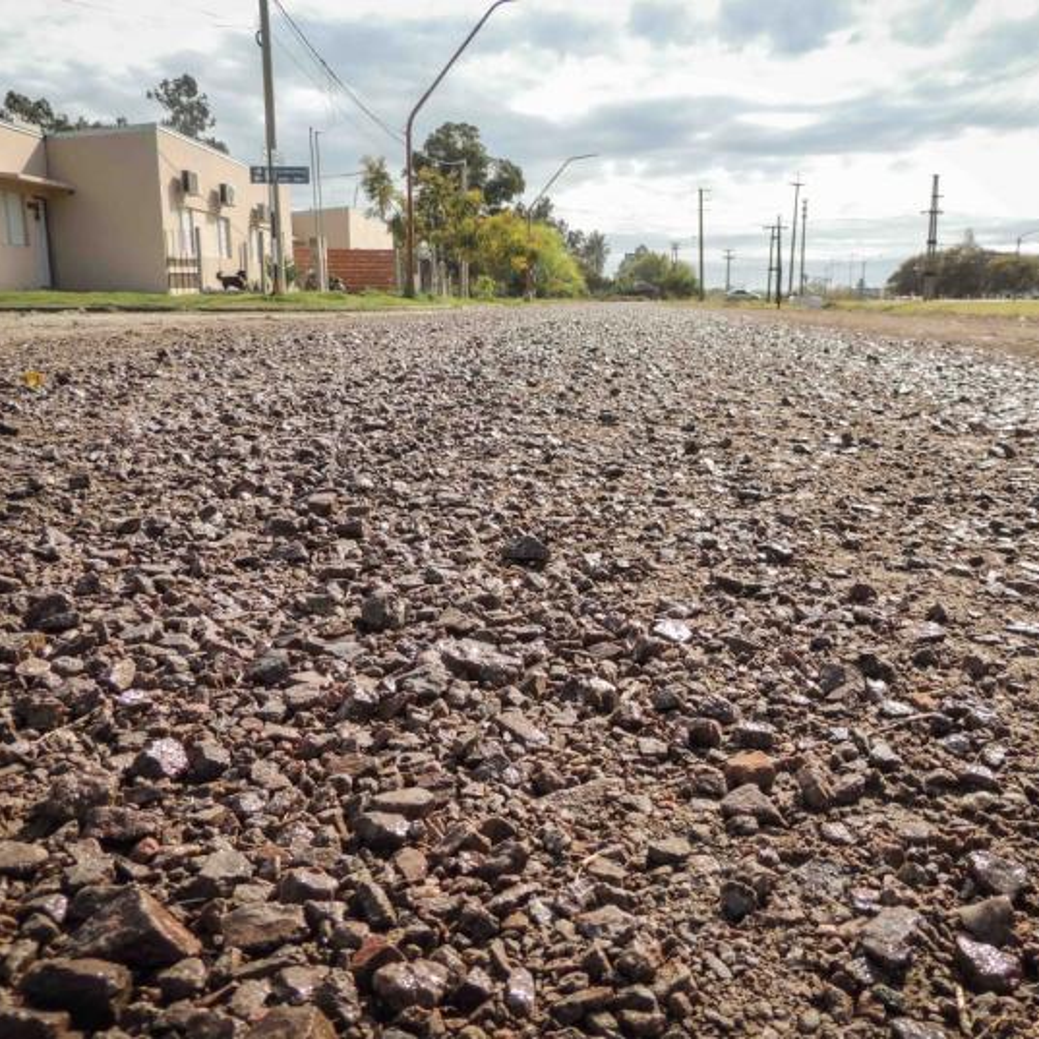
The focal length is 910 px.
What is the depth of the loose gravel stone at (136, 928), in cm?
138.9
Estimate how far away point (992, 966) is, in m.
1.46
